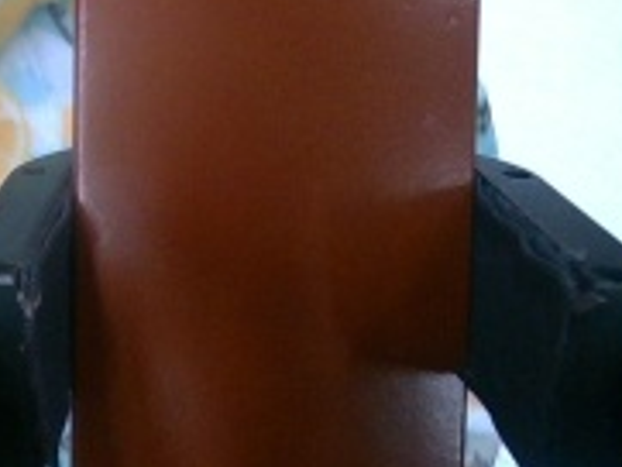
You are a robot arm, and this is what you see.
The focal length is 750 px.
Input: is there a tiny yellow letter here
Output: nope
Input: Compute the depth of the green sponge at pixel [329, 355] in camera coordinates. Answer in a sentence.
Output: I can't see the green sponge here.
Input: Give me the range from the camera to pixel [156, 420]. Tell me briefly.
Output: Maybe 7.7 cm.
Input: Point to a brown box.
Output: [273, 176]
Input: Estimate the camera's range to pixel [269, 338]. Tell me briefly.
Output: About 7.8 cm.
